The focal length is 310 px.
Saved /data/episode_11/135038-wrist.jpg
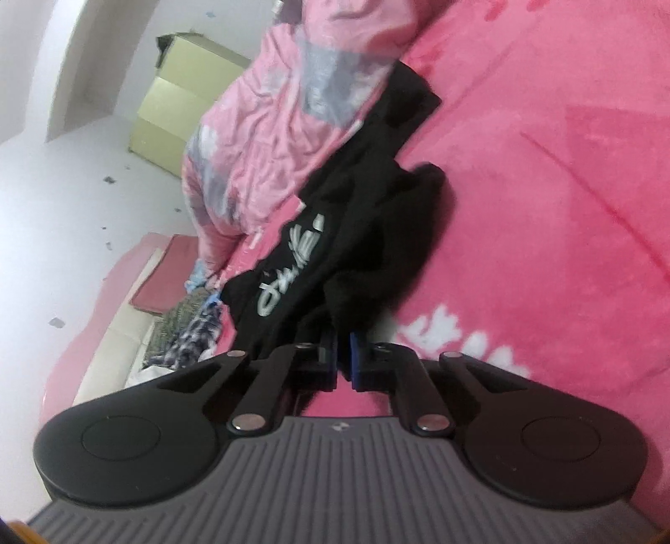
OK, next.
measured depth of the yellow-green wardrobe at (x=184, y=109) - 75.0 inches
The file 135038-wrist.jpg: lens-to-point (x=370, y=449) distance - 1.9 inches
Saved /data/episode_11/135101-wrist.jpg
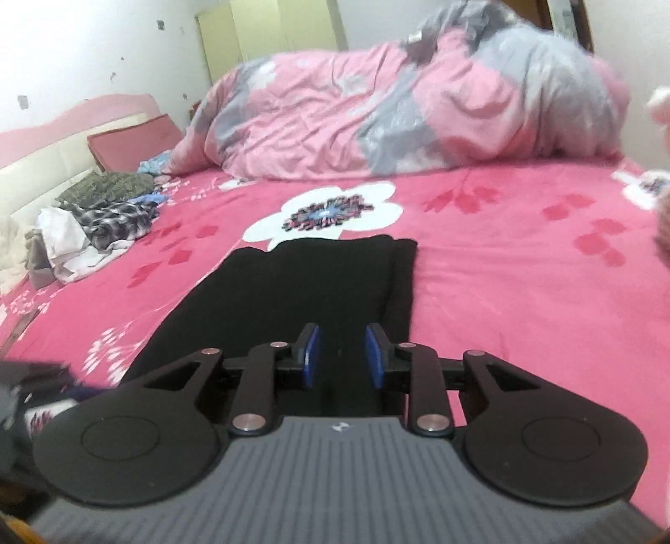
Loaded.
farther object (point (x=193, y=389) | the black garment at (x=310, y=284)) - The black garment at (x=310, y=284)
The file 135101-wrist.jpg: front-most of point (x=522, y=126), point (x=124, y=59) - Point (x=522, y=126)
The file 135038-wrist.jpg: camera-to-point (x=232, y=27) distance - 73.7 inches
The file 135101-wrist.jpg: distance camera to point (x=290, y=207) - 21.2 inches
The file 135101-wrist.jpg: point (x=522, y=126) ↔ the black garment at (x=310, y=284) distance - 18.4 inches
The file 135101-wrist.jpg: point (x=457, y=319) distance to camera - 8.6 inches
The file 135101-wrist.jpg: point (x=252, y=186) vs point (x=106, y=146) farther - Point (x=106, y=146)
